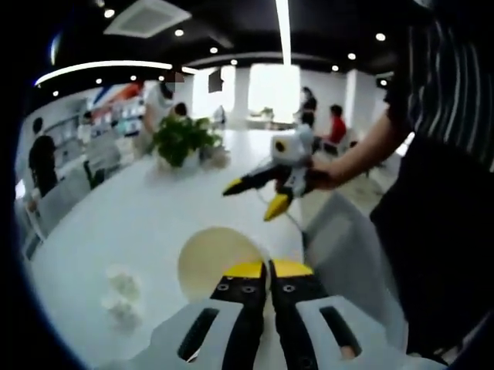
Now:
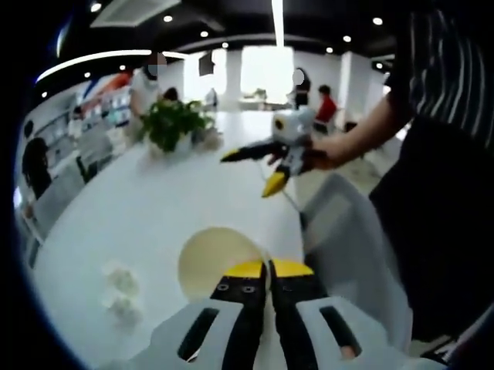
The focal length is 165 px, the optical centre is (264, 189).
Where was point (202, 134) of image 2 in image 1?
[209, 151]
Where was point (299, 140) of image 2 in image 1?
[302, 161]
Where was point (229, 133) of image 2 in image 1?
[236, 152]
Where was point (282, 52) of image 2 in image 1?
[289, 71]
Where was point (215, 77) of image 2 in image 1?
[224, 94]
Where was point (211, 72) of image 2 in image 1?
[220, 88]
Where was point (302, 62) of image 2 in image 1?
[308, 80]
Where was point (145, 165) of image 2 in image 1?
[153, 177]
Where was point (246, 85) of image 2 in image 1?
[254, 104]
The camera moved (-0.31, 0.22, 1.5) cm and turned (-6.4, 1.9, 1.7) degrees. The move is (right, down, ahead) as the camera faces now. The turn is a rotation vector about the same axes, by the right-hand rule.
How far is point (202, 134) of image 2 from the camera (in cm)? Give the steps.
Same point in image 1: (209, 151)
Lens distortion: too large to triangulate
Depth by eye: about 79.6 cm
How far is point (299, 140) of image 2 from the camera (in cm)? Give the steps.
Same point in image 1: (302, 161)
Lens distortion: small
With the camera's turn undone = (302, 161) rotated by (6.4, -1.9, -1.7) degrees = (296, 141)
Parallax in x = 296 - 299 = -3 px, too small to triangulate
Depth by eye: about 30.9 cm
